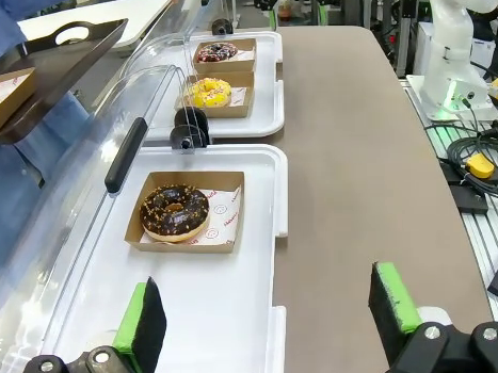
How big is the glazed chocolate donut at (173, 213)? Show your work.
True size ≈ 9.0 cm
Opposite edges: (140, 214), (208, 214)
Apparent size = 208 − 140 = 68 px
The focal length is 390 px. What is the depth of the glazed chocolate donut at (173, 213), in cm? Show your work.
Depth = focal length × true size / apparent size = 390 × 9.0 / 68 = 51.6 cm
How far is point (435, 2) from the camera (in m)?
0.803
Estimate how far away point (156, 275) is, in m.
0.460
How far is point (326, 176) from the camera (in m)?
0.568
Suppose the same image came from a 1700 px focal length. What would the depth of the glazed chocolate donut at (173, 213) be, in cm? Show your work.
Depth = focal length × true size / apparent size = 1700 × 9.0 / 68 = 225.0 cm
